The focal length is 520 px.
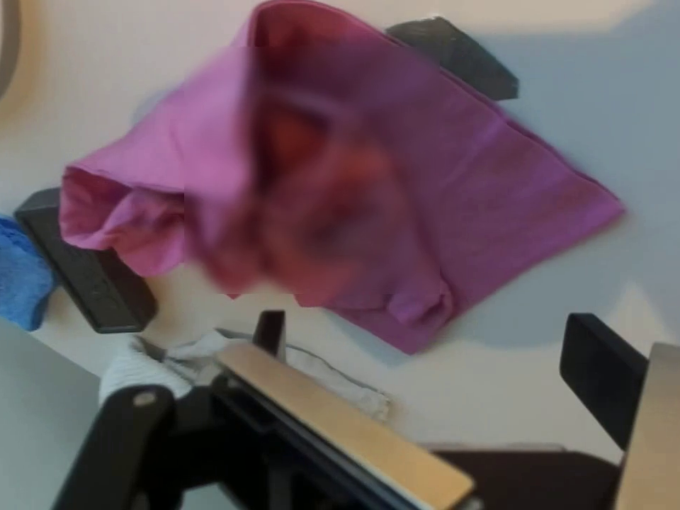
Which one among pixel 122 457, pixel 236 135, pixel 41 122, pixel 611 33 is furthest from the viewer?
pixel 41 122

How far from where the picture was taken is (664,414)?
0.319 feet

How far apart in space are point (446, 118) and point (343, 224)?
3.71 inches

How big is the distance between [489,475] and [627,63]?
9.32 inches

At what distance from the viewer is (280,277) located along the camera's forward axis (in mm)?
367

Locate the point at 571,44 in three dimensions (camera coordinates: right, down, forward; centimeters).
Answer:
(11.0, -10.0, 25.2)

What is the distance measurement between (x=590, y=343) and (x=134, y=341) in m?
0.410

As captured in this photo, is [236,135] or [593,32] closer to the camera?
[593,32]

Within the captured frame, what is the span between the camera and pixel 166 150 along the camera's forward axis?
301 millimetres

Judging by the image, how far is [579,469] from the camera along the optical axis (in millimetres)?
91

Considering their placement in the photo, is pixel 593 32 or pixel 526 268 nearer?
pixel 593 32

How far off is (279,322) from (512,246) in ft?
0.738

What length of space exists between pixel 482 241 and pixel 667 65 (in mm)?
132

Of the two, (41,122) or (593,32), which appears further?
(41,122)

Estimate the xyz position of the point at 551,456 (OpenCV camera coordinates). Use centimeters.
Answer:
(3.8, 3.6, 9.4)

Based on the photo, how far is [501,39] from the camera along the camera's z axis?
25.6cm

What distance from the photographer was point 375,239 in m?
0.341

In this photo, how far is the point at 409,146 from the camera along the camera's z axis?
0.982 feet

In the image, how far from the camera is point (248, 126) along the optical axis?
0.300 m

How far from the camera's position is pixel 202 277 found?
0.408m

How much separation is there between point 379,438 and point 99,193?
0.953 ft

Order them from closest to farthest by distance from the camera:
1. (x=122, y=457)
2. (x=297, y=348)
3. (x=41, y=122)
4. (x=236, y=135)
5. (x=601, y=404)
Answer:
1. (x=122, y=457)
2. (x=601, y=404)
3. (x=236, y=135)
4. (x=41, y=122)
5. (x=297, y=348)

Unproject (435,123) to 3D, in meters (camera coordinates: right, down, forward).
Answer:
(0.052, -0.072, 0.288)
